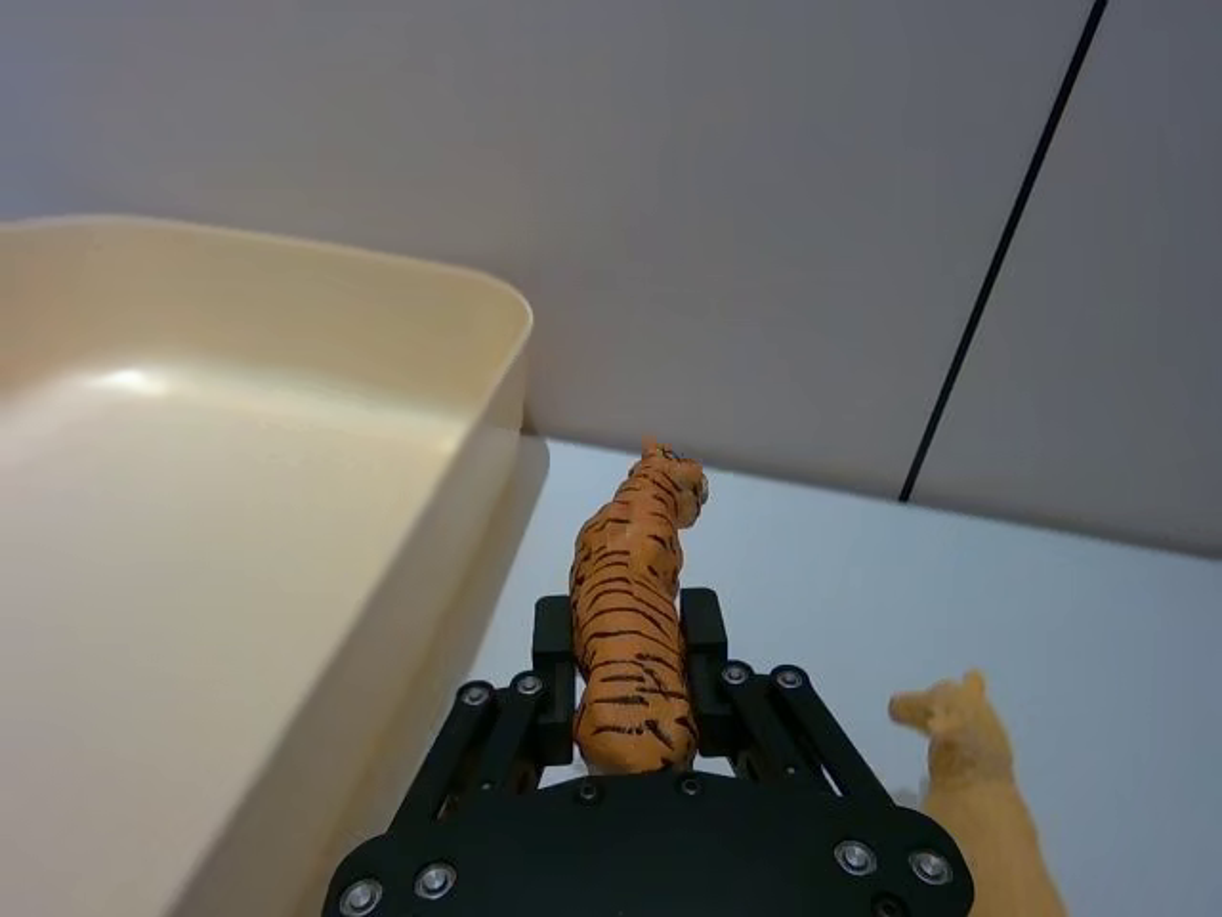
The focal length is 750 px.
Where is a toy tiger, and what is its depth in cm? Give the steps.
Pixel: (631, 574)
Opposite edges: (572, 606), (679, 610)
Apparent span = √((679 - 572)² + (610 - 606)²) = 107 px
Physical span ≈ 2.3 cm
Depth = focal length × physical span / apparent span = 750 × 2.3 / 107 = 16.1 cm
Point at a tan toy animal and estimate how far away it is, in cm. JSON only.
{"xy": [974, 782], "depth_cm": 18.2}
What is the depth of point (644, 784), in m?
0.115
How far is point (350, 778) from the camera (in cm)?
20.6
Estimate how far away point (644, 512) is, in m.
0.174
